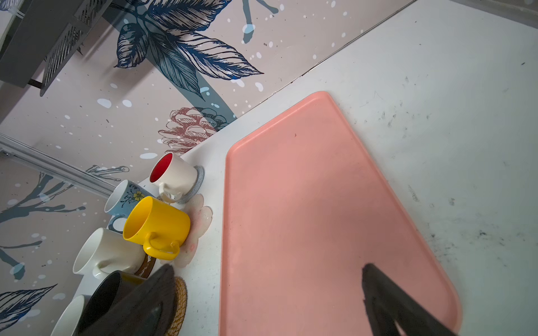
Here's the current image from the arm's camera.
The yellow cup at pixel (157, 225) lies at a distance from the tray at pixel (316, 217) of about 0.287 m.
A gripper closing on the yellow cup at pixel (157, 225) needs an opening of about 0.120 m.
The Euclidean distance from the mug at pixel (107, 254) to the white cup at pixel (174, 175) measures 0.187 m.
